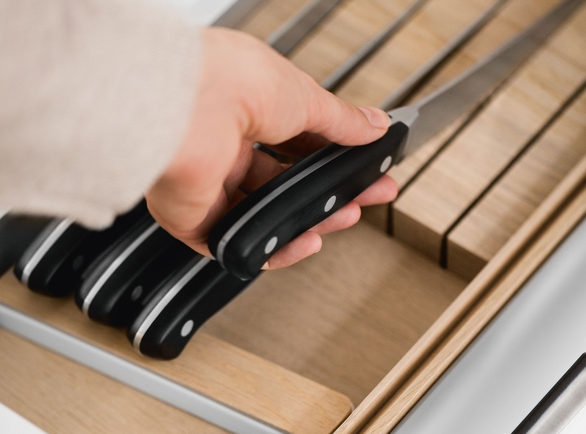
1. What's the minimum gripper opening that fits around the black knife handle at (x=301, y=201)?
3.0 centimetres
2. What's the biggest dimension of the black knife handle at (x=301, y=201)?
11.5 centimetres
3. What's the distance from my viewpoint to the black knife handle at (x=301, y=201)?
50.1 centimetres
